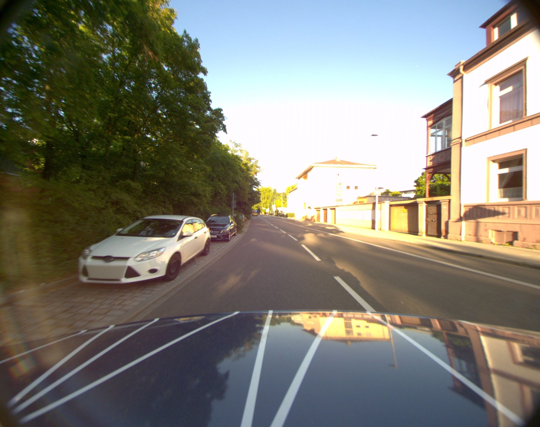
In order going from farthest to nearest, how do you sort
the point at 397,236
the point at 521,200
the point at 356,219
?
the point at 356,219, the point at 397,236, the point at 521,200

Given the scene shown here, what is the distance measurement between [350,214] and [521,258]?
618 inches

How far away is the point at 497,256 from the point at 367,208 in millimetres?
11998

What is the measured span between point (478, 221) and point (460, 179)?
2362 millimetres

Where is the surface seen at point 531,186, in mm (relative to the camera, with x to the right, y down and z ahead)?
(10604, -1191, 7722)

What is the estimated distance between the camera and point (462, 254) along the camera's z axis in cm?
749

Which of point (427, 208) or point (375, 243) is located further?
point (427, 208)

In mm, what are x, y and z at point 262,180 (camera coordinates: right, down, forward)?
(-2098, -8902, 48683)

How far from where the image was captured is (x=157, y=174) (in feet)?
26.8

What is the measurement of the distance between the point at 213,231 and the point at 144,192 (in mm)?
3849

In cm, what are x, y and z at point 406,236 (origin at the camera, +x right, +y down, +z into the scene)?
(988, 151, 1386)

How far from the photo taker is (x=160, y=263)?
401 cm

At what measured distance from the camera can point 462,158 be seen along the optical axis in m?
10.2

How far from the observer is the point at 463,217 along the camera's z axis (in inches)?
401

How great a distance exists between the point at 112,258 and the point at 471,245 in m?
14.4

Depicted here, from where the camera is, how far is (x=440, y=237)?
1161cm

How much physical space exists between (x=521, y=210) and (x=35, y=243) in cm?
1642

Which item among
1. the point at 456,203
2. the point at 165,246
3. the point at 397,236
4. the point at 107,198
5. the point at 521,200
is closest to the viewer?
the point at 165,246

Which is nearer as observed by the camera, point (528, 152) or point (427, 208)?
point (528, 152)

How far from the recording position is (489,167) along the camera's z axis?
9134 millimetres

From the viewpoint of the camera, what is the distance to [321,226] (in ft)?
79.0

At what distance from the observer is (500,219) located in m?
8.74

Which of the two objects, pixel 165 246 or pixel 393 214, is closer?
pixel 165 246
